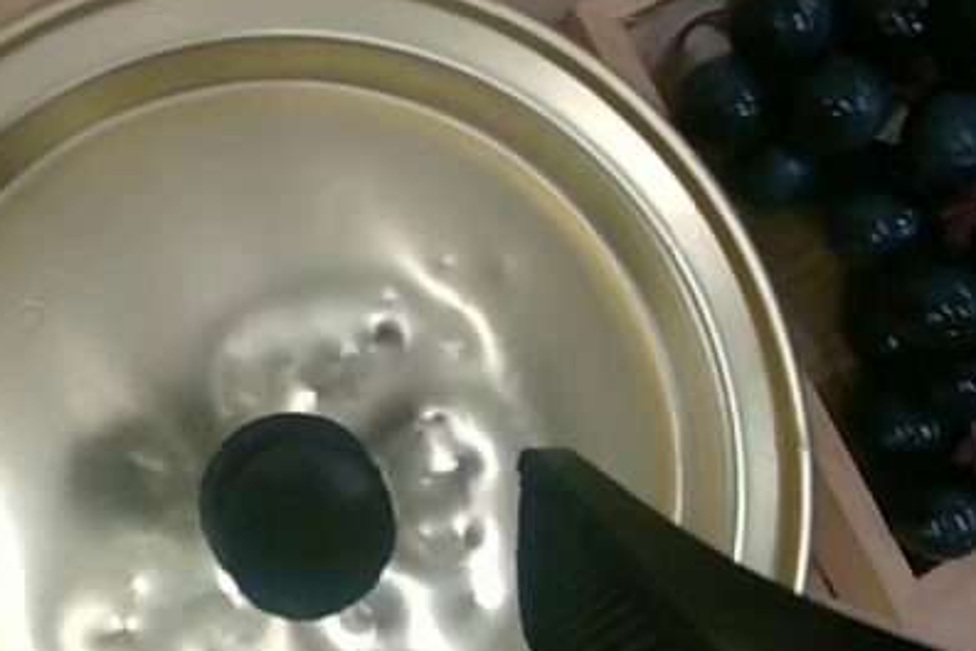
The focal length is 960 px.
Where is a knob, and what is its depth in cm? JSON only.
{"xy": [296, 514], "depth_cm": 12.5}
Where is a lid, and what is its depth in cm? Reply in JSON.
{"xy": [119, 346], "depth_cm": 15.1}
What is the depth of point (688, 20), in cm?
23.3
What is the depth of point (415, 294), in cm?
15.4
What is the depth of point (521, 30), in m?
0.157
